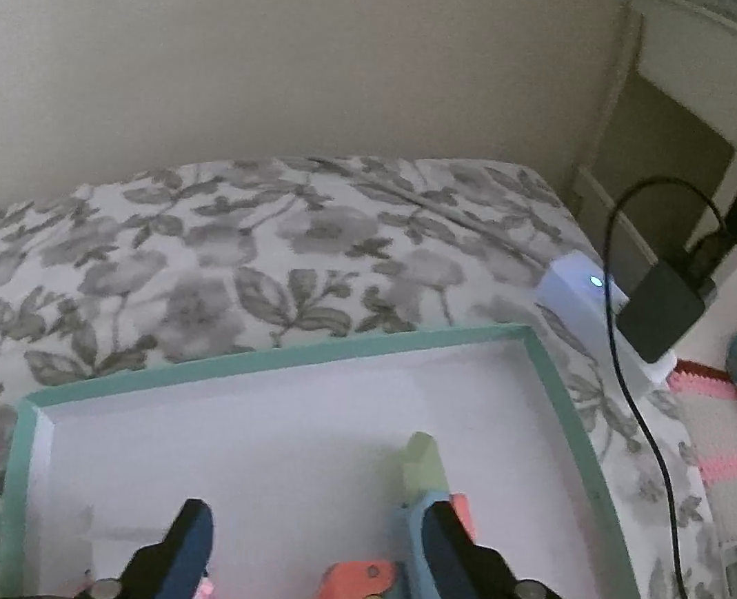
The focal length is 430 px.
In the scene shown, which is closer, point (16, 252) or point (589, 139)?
point (16, 252)

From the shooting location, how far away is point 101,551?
109mm

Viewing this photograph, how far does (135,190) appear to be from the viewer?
356mm

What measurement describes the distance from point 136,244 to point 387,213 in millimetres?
204

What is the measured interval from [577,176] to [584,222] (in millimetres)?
64

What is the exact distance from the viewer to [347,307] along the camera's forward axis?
27.0 centimetres

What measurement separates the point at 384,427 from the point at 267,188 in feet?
0.794

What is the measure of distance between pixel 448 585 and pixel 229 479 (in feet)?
0.452

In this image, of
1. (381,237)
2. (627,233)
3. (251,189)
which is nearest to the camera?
(381,237)

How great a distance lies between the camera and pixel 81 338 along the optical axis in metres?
0.232

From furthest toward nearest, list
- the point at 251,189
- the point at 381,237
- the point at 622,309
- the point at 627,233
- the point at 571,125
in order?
the point at 571,125
the point at 627,233
the point at 251,189
the point at 381,237
the point at 622,309

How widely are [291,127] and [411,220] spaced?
0.183 m

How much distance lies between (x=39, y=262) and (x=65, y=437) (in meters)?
0.188

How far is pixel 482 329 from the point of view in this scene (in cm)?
23.6

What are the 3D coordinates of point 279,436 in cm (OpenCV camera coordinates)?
(-4.5, 6.9, 20.3)

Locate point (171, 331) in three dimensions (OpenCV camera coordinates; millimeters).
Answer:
(-122, 16, 244)

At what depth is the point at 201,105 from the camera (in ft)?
1.266

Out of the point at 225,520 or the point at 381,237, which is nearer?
the point at 225,520

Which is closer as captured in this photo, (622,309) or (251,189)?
(622,309)

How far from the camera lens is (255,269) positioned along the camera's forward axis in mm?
276

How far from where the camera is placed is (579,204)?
1.673 ft

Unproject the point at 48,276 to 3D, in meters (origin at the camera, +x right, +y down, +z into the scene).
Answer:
(-0.253, -0.033, 0.273)

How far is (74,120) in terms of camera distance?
35.0cm
